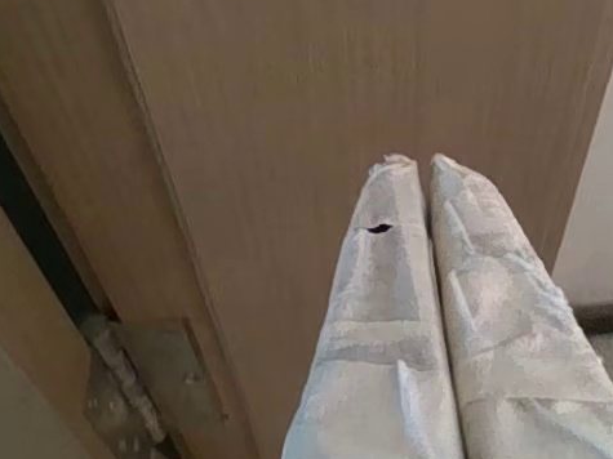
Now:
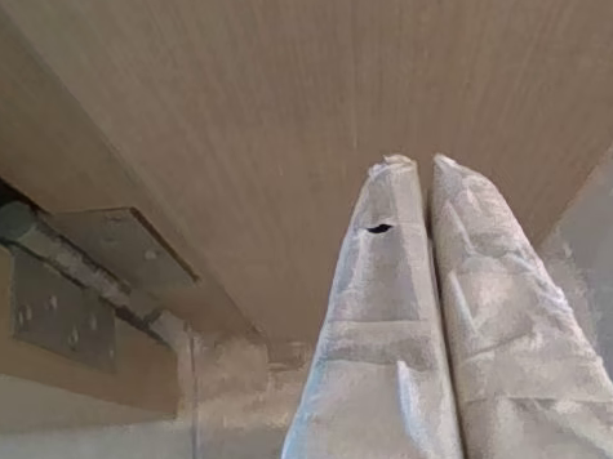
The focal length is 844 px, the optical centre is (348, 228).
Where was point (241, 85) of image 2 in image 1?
[280, 175]
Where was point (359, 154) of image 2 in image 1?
hidden
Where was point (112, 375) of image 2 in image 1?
out of view
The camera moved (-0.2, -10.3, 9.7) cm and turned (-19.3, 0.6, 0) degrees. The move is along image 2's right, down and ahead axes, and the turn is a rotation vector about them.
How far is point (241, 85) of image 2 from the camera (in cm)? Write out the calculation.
Match in image 1: (280, 175)
Lens distortion: small
Corrected for the turn = (280, 175) rotated by (19.3, -0.6, 0) degrees = (265, -129)
Parallax in y = -129 − 85 = -214 px
Pixels from centre = -129 − 228 = -357 px
Depth = (focal length × move down − pixels from centre × move ahead) ÷ parallax = (844 × (-10.3) − (-357) × 9.7) ÷ (-214) = (-8693.2 − (-3462.9)) ÷ (-214) = -5230.3 ÷ (-214) = 24.4 cm
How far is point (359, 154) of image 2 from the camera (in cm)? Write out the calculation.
Match in image 1: hidden, so can't triangulate
Estimated depth ≈ 30.5 cm
